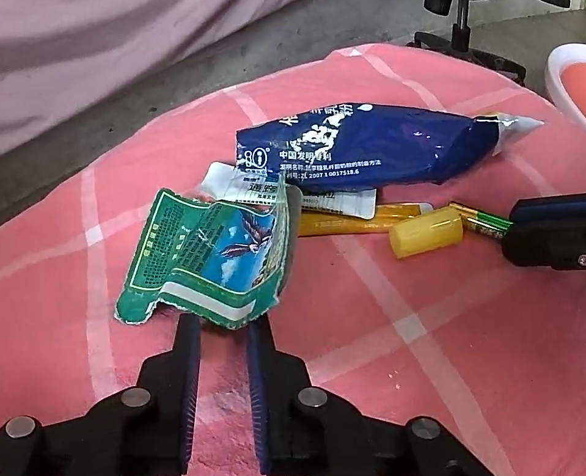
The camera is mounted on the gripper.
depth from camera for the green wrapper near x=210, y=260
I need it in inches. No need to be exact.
5 in
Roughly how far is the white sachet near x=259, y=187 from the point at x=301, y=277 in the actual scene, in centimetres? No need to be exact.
4 cm
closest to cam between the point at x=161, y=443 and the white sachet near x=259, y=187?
the point at x=161, y=443
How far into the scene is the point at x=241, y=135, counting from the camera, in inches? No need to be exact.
6 in
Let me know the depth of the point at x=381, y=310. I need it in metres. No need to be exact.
0.13 m
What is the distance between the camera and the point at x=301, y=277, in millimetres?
141 mm
